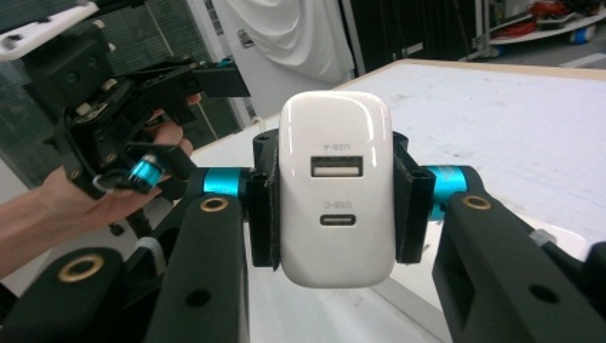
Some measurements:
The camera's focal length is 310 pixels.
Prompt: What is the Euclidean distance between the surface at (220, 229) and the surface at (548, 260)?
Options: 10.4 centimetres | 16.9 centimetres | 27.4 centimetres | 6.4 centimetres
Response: 6.4 centimetres

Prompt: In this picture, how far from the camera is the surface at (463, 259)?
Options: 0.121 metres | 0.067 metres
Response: 0.067 metres

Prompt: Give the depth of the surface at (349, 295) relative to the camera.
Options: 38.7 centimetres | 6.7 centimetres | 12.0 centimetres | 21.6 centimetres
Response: 21.6 centimetres

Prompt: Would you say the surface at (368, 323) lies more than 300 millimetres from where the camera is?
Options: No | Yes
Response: No

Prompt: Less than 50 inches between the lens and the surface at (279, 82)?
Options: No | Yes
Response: No

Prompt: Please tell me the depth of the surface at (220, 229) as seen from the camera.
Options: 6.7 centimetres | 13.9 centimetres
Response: 6.7 centimetres

